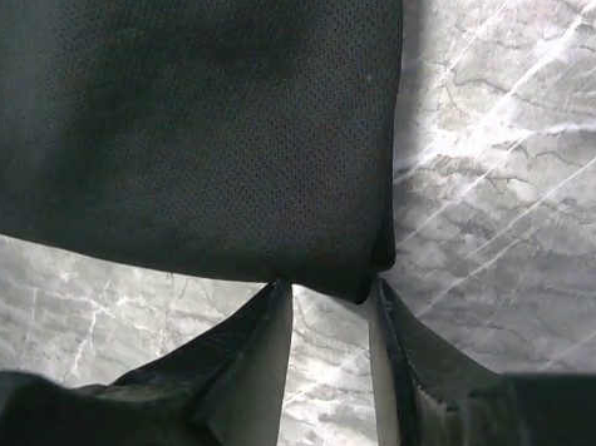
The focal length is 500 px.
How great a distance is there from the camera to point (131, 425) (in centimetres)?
4.7

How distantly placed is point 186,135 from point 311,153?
0.036 metres

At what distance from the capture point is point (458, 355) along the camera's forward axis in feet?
0.279

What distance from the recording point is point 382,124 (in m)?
0.122

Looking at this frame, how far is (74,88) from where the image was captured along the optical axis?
0.138 metres

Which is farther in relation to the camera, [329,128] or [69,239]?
[69,239]

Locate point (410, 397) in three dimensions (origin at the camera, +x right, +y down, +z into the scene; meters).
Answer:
(0.014, 0.022, 0.061)

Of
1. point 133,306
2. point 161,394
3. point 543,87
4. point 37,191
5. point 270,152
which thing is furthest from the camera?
point 133,306

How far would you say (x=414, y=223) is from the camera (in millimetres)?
136

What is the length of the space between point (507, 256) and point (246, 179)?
0.243ft

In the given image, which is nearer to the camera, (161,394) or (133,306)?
(161,394)

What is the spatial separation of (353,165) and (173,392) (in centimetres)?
7.8

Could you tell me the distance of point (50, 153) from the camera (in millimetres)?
153

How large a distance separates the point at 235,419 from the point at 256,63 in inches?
3.32

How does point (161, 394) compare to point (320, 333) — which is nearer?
point (161, 394)

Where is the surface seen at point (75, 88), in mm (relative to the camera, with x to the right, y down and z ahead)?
(-59, -36, 138)

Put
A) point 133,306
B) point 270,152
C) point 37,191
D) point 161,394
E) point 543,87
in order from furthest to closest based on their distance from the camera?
point 133,306 → point 37,191 → point 270,152 → point 543,87 → point 161,394

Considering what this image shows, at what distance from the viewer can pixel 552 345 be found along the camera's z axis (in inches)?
5.11

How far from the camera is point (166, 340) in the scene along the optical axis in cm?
20.2

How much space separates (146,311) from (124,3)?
11.9 centimetres

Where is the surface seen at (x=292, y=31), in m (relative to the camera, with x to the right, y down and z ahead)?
(-0.001, -0.046, 0.119)

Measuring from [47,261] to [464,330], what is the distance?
17.3 cm

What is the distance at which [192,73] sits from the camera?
0.429 feet
